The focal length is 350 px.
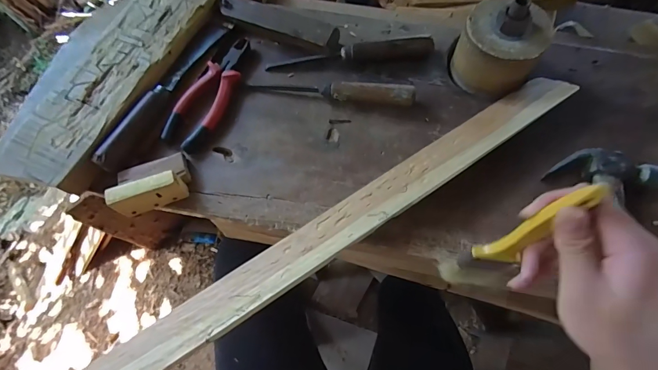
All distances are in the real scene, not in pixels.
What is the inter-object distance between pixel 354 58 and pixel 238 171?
225 millimetres

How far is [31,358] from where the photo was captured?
1259 millimetres

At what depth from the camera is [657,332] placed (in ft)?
0.758

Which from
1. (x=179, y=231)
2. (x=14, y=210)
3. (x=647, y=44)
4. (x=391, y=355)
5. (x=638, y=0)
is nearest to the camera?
(x=647, y=44)

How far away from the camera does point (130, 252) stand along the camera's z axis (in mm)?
1273

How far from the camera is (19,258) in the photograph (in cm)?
193.3

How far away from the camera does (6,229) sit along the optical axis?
201.1 centimetres

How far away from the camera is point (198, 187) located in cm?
44.0

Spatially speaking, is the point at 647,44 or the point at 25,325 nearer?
the point at 647,44

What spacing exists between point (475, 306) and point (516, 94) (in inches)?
30.23

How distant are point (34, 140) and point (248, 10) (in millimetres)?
333

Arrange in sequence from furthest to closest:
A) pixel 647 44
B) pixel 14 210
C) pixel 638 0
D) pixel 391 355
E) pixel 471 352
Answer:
pixel 14 210 > pixel 638 0 > pixel 471 352 > pixel 391 355 > pixel 647 44

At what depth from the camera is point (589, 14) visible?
0.652 metres

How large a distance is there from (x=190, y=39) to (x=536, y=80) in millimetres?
483

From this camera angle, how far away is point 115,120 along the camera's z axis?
441mm

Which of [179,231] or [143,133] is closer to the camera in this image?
[143,133]

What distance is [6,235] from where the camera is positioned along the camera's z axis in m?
1.986

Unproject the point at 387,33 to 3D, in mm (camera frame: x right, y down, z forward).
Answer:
(89, -229, 526)

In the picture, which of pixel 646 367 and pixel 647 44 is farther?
pixel 647 44

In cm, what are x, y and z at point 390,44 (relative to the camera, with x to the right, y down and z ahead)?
(8.6, -19.5, 48.4)

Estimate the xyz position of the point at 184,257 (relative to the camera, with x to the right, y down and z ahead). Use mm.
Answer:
(-491, 246, 1192)

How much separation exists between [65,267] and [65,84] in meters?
1.272

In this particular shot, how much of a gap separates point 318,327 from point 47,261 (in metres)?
1.288
